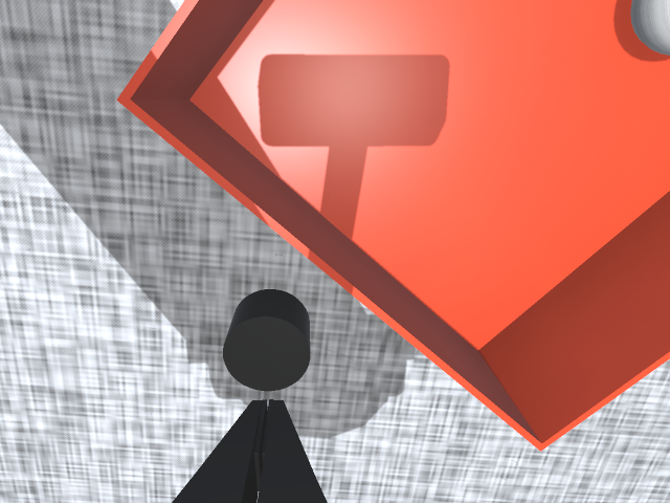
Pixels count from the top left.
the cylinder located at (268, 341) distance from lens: 0.18 m.
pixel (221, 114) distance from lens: 0.17 m.
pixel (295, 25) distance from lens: 0.16 m.
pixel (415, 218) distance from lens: 0.19 m.
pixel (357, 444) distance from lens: 0.24 m.
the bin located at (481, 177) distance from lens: 0.19 m.
